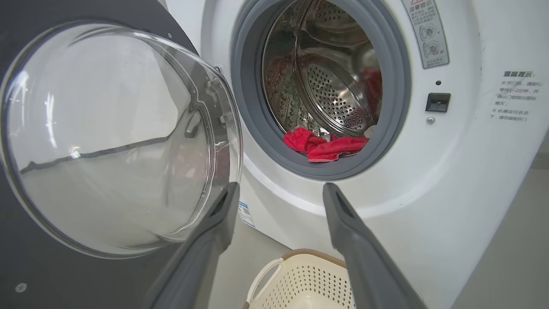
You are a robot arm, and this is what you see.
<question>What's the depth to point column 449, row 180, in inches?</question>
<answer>9.7 in</answer>
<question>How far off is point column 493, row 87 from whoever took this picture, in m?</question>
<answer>0.184 m</answer>
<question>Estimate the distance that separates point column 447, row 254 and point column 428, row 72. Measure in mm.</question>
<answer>258 mm</answer>
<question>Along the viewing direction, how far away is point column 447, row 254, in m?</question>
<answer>0.292 m</answer>
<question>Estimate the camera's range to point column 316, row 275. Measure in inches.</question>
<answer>18.0 in</answer>
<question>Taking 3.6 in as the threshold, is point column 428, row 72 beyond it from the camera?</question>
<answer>yes</answer>
